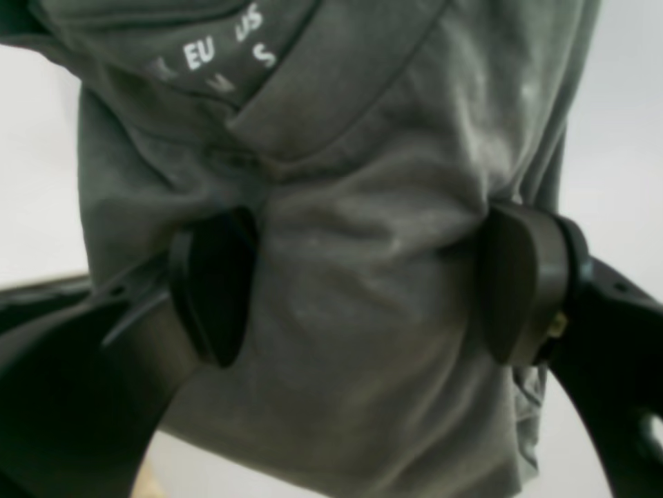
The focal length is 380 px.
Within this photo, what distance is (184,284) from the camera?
0.078 m

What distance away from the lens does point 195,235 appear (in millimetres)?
82

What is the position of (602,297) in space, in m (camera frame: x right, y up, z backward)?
(0.049, -0.009, -0.062)

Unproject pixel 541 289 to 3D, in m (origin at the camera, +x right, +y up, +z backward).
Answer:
(0.040, -0.008, -0.066)

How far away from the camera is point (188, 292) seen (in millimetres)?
79

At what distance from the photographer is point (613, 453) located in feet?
0.200

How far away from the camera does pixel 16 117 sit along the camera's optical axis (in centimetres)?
20.2

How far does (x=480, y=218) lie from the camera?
84 mm

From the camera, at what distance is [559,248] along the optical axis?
6.7 cm

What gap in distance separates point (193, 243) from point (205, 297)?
0.012 meters

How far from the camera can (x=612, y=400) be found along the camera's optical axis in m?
0.061

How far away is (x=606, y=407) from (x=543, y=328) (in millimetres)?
17
